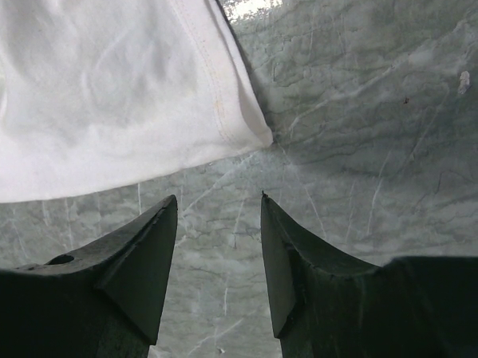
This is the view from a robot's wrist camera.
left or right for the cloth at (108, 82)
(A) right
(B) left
(B)

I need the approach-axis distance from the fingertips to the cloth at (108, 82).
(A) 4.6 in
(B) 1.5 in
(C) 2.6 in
(C)

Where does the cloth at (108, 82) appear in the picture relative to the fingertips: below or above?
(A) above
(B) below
(A)

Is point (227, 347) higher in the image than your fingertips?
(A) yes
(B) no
(B)

